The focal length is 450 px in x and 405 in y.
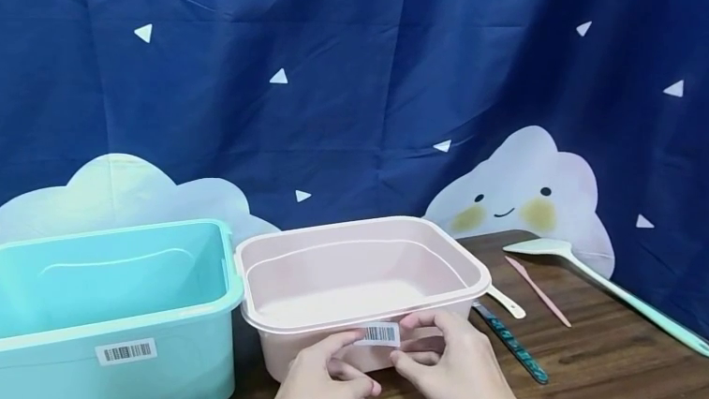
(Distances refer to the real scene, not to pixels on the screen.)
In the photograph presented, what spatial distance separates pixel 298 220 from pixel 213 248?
165 mm

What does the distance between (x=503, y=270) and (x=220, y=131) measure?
1.674 ft

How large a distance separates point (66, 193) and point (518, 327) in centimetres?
63.3

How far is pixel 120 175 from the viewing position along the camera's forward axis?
571 mm

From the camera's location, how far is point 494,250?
0.809 m

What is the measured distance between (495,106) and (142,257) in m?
0.550

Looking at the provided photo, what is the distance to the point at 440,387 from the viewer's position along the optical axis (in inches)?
14.78

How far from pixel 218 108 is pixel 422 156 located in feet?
1.010

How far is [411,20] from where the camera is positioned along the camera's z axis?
602mm

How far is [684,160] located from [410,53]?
0.385 meters

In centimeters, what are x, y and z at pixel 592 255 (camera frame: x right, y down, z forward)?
(38.3, 10.2, 75.2)

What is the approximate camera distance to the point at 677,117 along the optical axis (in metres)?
0.601

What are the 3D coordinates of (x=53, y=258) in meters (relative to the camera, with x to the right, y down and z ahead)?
(-0.384, 0.084, 0.547)

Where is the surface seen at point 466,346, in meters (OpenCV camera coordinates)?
(0.094, 0.138, 0.385)

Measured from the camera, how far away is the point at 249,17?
0.542 m

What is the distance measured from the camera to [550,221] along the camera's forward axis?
0.846 m

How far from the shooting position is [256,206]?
0.694 metres

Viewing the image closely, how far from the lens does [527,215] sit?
2.807ft
